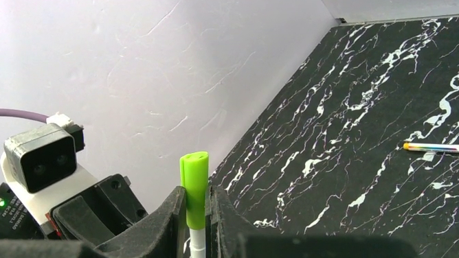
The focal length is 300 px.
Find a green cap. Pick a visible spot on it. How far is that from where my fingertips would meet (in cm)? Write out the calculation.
Where the fingertips would meet: pixel (196, 192), depth ≈ 14.9 cm
Green cap: pixel (195, 160), depth ≈ 13.6 cm
Ahead = object depth - fingertip depth = 13.6 - 14.9 = -1.3 cm
Right of the fingertips ≈ 0.0 cm
Down from the fingertips ≈ -1.6 cm
Distance = √(ahead² + right² + down²) = √((-1.3)² + 0.0² + (-1.6)²) = 2.1 cm
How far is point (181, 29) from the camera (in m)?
0.67
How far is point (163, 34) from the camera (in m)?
0.66
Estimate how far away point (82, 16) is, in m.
0.60
